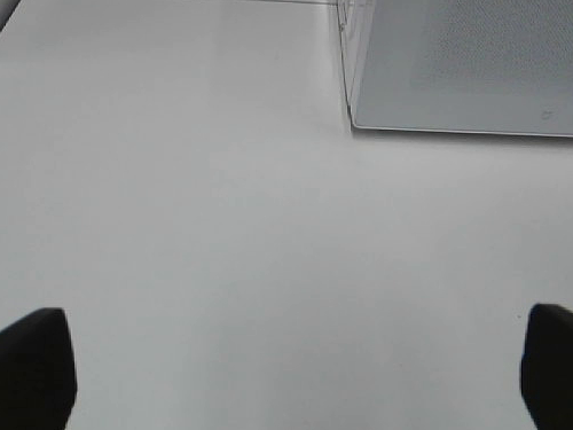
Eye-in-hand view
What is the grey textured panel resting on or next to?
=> The pale, smooth surface
the depth at point [375, 392]? Measure in mm. Answer in JSON.
=> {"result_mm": 370}
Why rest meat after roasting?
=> Resting lets the juices settle back through the meat, so it stays moister when sliced.
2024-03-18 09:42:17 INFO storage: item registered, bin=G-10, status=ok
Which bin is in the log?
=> The log gives the bin as G-10.
For the log: distance between point [489, 409] and the point at [508, 53]? Measure in mm. Answer in JSON.
=> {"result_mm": 279}
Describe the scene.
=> A smooth, pale grey-white surface fills most of the view and is largely empty. At the top right is part of a grey object with a finely textured or perforated panel. Two dark gripper fingers show at the bottom left and right corners.
point [392, 263] further from lens than point [489, 409]
Answer in JSON.
=> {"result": true}
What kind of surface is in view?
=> A plain, pale grey-white surface
